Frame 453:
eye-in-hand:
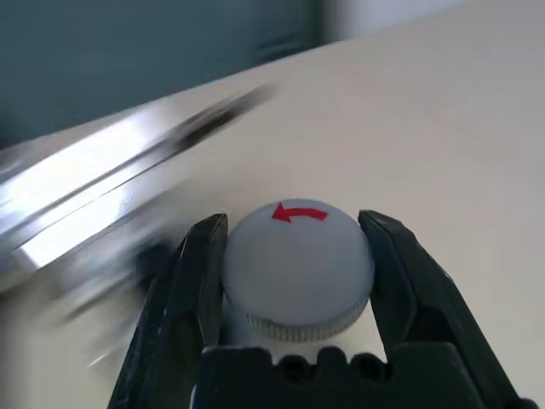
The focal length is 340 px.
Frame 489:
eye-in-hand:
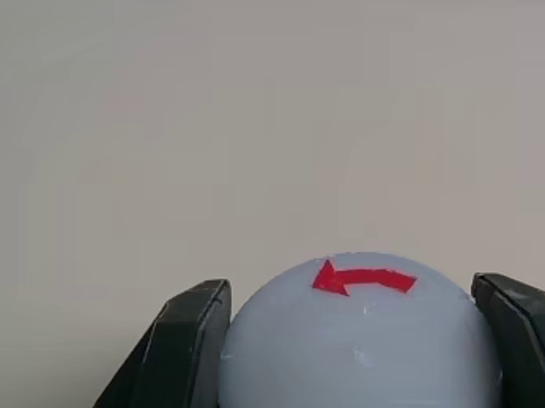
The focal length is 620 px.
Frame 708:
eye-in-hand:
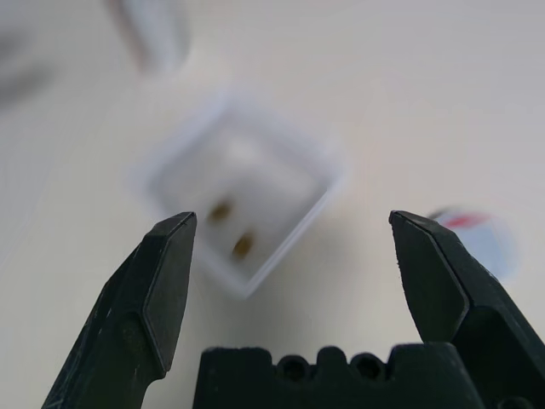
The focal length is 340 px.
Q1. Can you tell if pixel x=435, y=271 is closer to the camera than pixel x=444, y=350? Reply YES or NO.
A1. NO

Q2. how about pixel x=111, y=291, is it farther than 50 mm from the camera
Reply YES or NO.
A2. YES

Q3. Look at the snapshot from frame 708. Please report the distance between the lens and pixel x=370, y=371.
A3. around 62 mm

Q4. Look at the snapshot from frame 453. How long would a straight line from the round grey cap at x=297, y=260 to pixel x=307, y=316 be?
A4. around 18 mm

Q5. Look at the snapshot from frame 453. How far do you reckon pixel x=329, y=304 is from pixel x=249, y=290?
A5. around 24 mm

